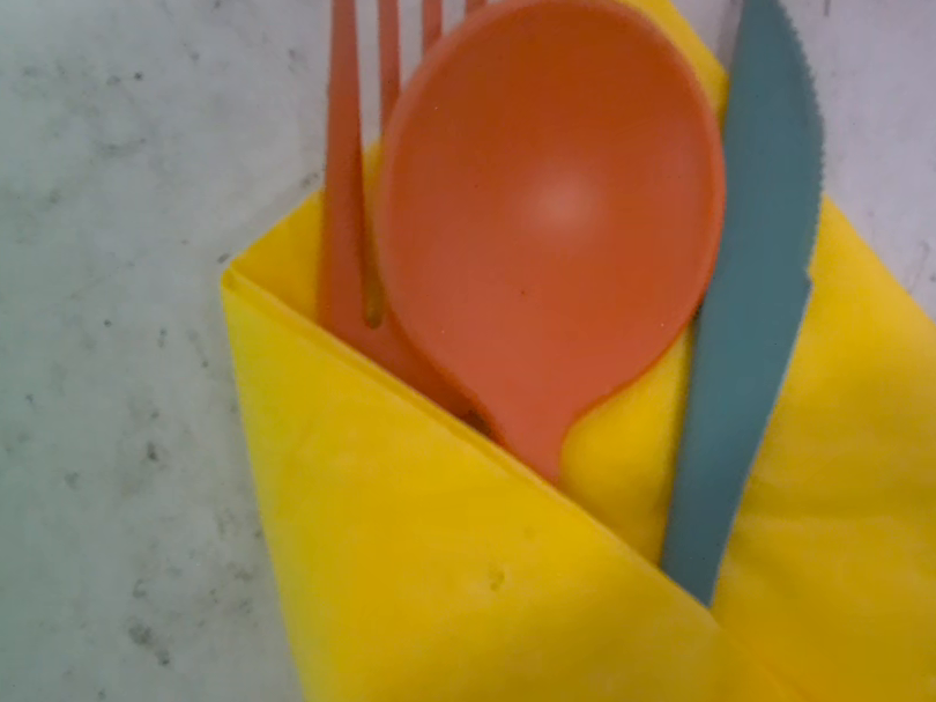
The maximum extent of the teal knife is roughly 71 mm.
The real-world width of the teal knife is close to 13 mm.
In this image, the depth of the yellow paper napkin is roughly 87 mm.
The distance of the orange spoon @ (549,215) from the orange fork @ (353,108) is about 33 mm.
